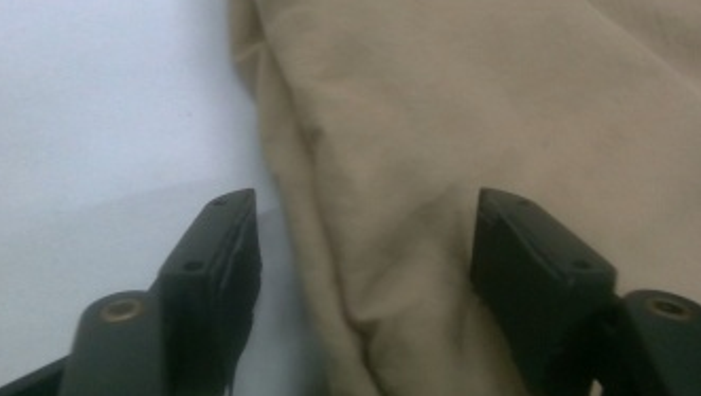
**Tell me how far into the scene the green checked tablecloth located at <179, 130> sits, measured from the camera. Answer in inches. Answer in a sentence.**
I can't spot any green checked tablecloth.

**Is the spot at <439, 56> at less than 2 inches from the camera? (yes/no)**
no

**So how far is the tan cloth located at <530, 81> from the spot at <293, 217>? Answer in inches. Answer in a sentence.**
That's roughly 3.0 inches.

**Give an estimate of the distance between the spot at <329, 185> and the spot at <200, 128>. Answer in inches. Tell me briefly.**
Somewhere around 1.7 inches.

